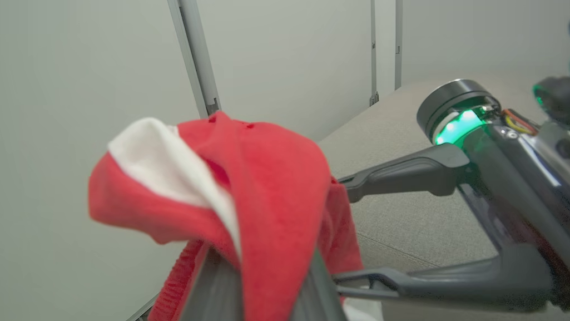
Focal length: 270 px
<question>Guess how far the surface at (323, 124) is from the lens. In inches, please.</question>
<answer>47.8</answer>
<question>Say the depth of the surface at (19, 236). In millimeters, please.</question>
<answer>454</answer>
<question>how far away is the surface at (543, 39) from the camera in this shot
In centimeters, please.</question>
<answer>99.4</answer>
